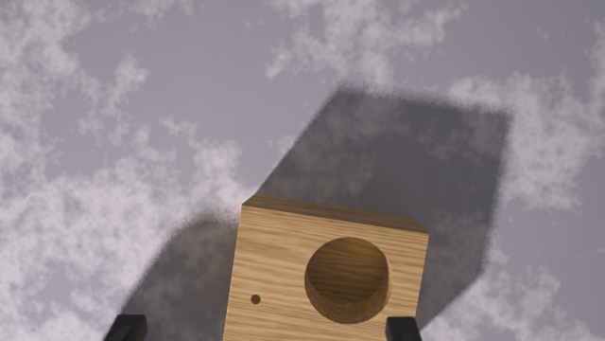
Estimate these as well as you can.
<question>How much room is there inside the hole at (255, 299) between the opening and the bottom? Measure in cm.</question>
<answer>0.4 cm</answer>
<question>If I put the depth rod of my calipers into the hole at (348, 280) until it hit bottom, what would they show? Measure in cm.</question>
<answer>3.0 cm</answer>
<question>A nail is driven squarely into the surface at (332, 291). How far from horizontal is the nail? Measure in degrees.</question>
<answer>90°</answer>
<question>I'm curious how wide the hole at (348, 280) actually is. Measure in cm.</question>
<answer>4.7 cm</answer>
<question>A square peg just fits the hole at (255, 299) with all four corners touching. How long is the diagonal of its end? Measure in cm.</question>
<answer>0.5 cm</answer>
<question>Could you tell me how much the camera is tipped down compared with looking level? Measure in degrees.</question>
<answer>85°</answer>
